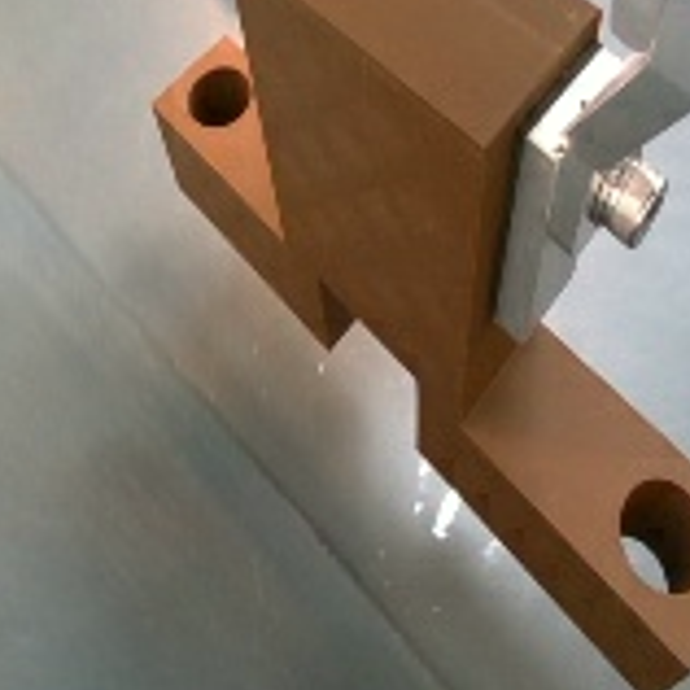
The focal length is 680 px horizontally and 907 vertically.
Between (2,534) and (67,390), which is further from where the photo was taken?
(67,390)

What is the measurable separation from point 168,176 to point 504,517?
19.4 centimetres

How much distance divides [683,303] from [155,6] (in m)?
0.265

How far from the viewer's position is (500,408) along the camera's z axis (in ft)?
0.529

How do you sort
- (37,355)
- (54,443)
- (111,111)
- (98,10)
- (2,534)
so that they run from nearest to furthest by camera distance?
(2,534), (54,443), (37,355), (111,111), (98,10)

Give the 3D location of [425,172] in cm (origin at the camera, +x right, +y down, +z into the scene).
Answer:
(1.4, -2.2, 11.4)

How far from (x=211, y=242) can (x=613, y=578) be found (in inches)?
7.53

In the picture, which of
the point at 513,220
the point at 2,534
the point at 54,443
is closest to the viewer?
the point at 513,220

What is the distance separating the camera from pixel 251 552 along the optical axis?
0.203 meters

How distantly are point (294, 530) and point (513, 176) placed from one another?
13.1cm

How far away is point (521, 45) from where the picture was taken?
108 mm

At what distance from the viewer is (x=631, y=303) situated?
26.4cm

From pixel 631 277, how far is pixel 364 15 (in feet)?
0.631

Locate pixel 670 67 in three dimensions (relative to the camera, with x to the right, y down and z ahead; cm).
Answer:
(4.4, -2.8, 8.8)

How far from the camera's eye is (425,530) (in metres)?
0.235

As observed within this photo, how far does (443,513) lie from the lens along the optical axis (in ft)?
0.776

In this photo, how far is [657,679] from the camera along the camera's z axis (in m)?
0.146

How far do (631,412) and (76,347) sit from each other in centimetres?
17.4

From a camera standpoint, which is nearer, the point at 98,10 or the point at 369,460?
the point at 369,460

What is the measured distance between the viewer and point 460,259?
0.393 feet

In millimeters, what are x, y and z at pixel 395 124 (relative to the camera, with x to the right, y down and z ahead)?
(9, -28, 114)

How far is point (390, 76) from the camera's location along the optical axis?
0.108 meters

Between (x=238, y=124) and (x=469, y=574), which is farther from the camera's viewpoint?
(x=469, y=574)
